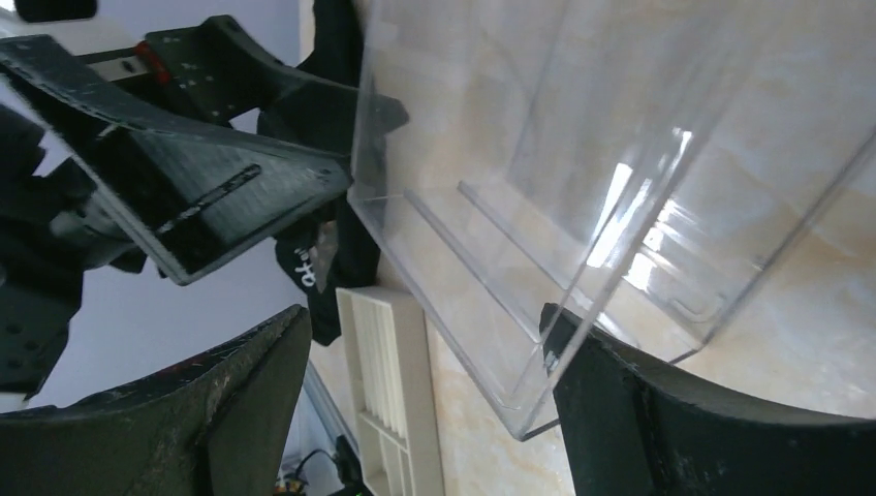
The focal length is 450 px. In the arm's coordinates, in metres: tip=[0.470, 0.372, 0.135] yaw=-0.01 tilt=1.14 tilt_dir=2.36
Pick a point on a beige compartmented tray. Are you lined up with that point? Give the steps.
Beige compartmented tray: pixel (384, 431)
Going straight down, the gripper lands at: (627, 272)
Error right in the image ≈ -0.244 m
Error up in the image ≈ -0.211 m
Image right, in the arm's axes = (cos(yaw), sin(yaw)) = (cos(-0.01), sin(-0.01)) = (1.000, -0.010)
Image up, in the arm's axes = (-sin(yaw), cos(yaw)) = (0.010, 1.000)
Move = error right × image right + error up × image up = -0.244 × (1.000, -0.010) + (-0.211) × (0.010, 1.000) = (-0.246, -0.209) m
Target = tip + move = (0.470, 0.372) + (-0.246, -0.209) = (0.224, 0.163) m
Length of the move = √((-0.246)² + (-0.209)²) = 0.323 m
Lined up (within 0.02 m)? 0.323 ≥ 0.02, so no
